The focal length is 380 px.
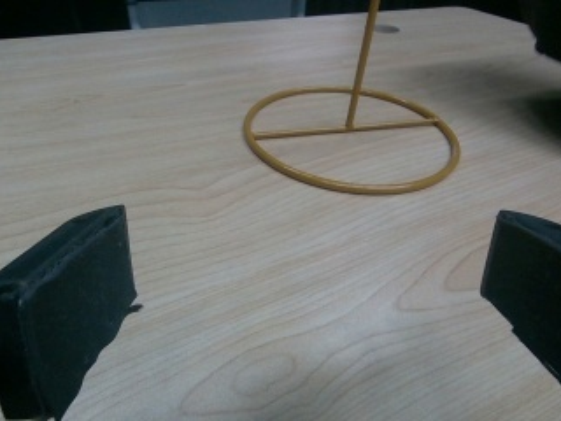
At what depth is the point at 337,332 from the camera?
15.8 cm

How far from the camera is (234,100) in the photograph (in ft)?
1.080

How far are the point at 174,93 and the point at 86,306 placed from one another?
0.294 m

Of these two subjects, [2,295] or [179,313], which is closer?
[2,295]

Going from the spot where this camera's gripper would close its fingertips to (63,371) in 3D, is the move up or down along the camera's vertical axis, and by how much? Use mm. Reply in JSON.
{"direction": "down", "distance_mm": 20}

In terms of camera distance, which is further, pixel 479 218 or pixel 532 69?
pixel 532 69

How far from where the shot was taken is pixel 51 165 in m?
0.241

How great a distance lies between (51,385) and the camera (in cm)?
6.2

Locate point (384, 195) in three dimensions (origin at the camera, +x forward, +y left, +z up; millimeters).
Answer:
(234, -64, 9)

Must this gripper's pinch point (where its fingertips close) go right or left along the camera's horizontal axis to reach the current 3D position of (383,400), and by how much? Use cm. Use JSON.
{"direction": "right", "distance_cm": 3.0}

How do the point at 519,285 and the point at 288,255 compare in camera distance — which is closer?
the point at 519,285

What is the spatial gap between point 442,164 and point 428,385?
16.6 cm

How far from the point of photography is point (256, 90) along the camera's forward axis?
0.350 meters

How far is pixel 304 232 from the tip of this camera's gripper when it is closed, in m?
0.091

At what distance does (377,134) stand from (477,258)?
0.131 meters

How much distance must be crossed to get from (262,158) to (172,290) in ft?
0.381

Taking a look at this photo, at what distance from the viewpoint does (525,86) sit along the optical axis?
15.46 inches

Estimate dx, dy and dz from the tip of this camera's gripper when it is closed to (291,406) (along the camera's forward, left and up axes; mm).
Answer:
(21, 3, -62)

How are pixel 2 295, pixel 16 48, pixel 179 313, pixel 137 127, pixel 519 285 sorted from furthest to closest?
1. pixel 16 48
2. pixel 137 127
3. pixel 179 313
4. pixel 519 285
5. pixel 2 295

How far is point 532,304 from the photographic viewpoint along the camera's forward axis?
0.081m

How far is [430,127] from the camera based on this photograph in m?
0.309

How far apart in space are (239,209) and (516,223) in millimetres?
152

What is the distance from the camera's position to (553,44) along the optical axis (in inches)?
12.38

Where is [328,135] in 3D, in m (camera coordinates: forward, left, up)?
(0.288, -0.036, 0.056)

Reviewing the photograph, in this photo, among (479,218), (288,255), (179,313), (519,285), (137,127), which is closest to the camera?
(519,285)

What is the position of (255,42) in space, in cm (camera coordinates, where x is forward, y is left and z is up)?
(46.4, 3.1, 20.5)

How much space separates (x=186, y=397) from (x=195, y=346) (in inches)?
0.79
